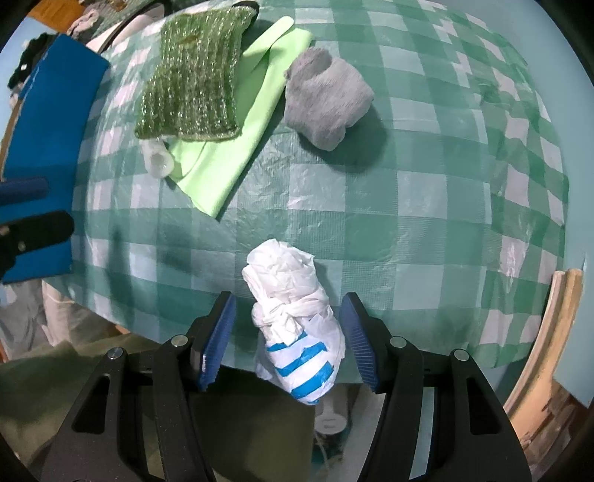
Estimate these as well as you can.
Need the closer of the spot at (236, 350) and the spot at (316, 314) to the camera. Answer: spot at (316, 314)
So how far away from us is the spot at (258, 134) in this picture in millimeters? Leave out the unit. Answer: 140
depth from camera for the spot at (387, 238)
In millimeters, please. Leave out the unit. Answer: 133
What's the camera depth reading for the spot at (100, 202) in millimeters? Leave out the unit. Answer: 174
Estimate how far from the lens the spot at (465, 269) is. In millimeters, please. Leave out the unit. Answer: 122
Give me the depth of the spot at (296, 331). In millimeters, please. Leave out the unit. Answer: 102
how far is it the spot at (296, 331) to the spot at (387, 238)
In millimeters, please. Leave out the unit. Answer: 79
